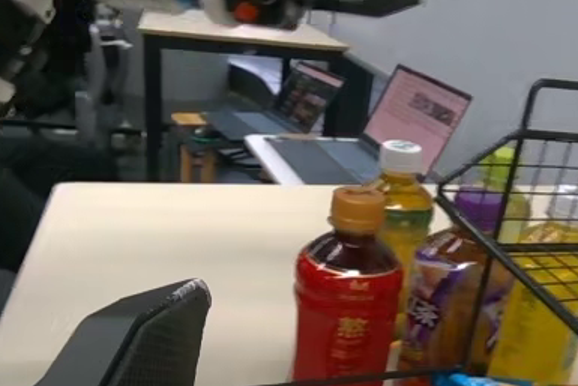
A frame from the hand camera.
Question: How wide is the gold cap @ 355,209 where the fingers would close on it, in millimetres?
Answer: 28 millimetres

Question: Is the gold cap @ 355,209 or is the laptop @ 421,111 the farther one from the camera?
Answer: the laptop

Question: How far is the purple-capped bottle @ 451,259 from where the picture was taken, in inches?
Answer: 14.0 inches

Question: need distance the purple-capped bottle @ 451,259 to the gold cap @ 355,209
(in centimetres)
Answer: 7.4 centimetres

